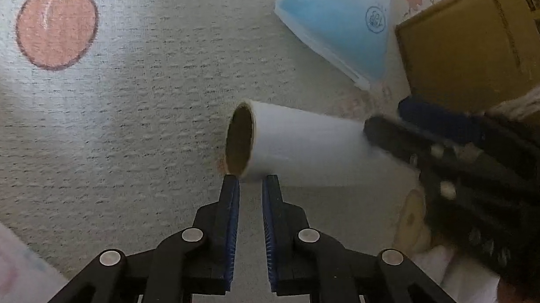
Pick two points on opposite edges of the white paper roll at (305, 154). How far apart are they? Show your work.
True span ≈ 4.0 cm
Edges: (300, 185), (312, 113)
Span in pixels = √((312 - 300)² + (185 - 113)²) = 73 px
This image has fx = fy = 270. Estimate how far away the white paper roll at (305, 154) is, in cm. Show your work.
Depth = focal length · true span / span in pixels = 270 · 4.0 / 73 = 14.8 cm
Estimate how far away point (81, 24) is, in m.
0.134
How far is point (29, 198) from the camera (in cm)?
10.7
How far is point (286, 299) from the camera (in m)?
0.161
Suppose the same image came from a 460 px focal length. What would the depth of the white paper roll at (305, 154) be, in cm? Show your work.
Depth = focal length · true span / span in pixels = 460 · 4.0 / 73 = 25.2 cm
